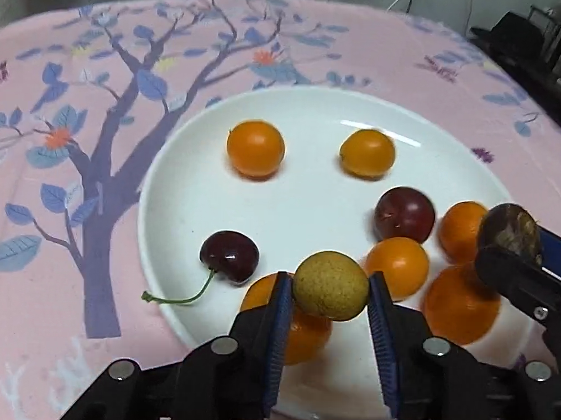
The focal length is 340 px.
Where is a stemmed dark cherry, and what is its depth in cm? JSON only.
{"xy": [230, 255], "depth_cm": 16.0}
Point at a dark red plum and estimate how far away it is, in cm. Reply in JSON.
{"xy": [403, 214], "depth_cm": 19.5}
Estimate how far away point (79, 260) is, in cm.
16.0
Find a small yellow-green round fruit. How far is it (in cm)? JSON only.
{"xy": [330, 286], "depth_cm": 11.0}
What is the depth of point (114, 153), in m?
0.217
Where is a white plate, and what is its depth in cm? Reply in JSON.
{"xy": [201, 189], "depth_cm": 20.6}
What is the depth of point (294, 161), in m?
0.250
